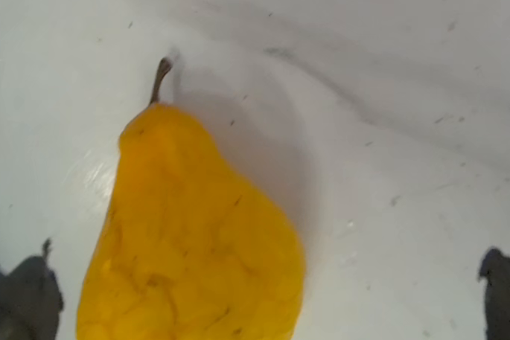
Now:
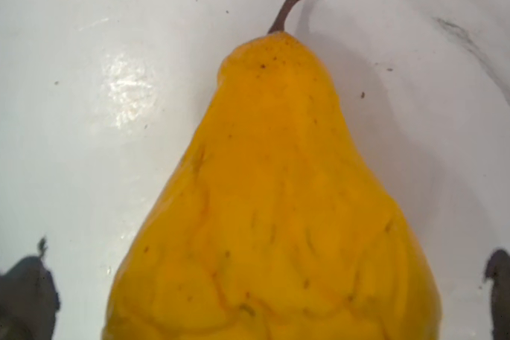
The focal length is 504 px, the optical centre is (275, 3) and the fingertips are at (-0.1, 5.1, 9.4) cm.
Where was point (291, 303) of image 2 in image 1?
[177, 269]
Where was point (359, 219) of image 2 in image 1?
[216, 202]
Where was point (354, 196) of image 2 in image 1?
[213, 189]
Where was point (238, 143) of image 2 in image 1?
[134, 188]
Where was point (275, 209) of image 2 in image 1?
[161, 218]
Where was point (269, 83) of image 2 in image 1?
[148, 141]
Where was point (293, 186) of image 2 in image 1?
[172, 200]
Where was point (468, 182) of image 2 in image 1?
[319, 152]
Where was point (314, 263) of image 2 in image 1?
[188, 239]
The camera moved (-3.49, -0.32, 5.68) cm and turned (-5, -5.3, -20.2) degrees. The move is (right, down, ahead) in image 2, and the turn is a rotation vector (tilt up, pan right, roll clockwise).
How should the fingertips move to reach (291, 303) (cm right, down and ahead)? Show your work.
Match in image 1: (177, 269)
Lens distortion: small
Corrected for the turn = (177, 269) rotated by (5, 5.3, 20.2) degrees = (153, 172)
Parallax in x = 153 - 291 = -138 px
Pixels from centre = 153 - 275 = -122 px
Depth = (focal length * move right - pixels from centre * move ahead) / parallax = (504 * (-3.49) - (-122) * 5.68) / (-138) = (-1758.96 - (-692.96)) / (-138) = -1066 / (-138) = 7.7 cm
Right of the camera: about 0.3 cm
Down from the camera: about 4.3 cm
From the fingertips = (right, down, depth) - fingertips = (0.3, 4.3, 7.7) - (-0.1, 5.1, 9.4) = (0.4, -0.8, -1.7) cm
Between the fingers? maybe
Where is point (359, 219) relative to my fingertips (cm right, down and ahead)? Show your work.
Match in image 1: (216, 202)
Lens distortion: small
Corrected for the turn = (216, 202) rotated by (5, 5.3, 20.2) degrees = (208, 129)
Parallax in x = 208 - 359 = -151 px
Pixels from centre = 208 - 275 = -67 px
Depth = (focal length * move right - pixels from centre * move ahead) / parallax = (504 * (-3.49) - (-67) * 5.68) / (-151) = (-1758.96 - (-380.56)) / (-151) = -1378.4 / (-151) = 9.1 cm
Right of the camera: about 1.5 cm
Down from the camera: about 3.7 cm
From the fingertips = (right, down, depth) - fingertips = (1.5, 3.7, 9.1) - (-0.1, 5.1, 9.4) = (1.6, -1.4, -0.3) cm
Between the fingers? maybe
